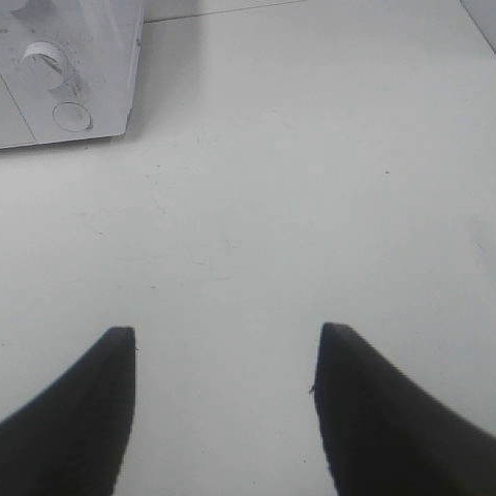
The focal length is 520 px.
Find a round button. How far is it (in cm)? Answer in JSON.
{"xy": [72, 118], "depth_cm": 50.9}
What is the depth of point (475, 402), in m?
0.34
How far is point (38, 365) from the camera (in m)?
0.39
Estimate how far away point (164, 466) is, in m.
0.34
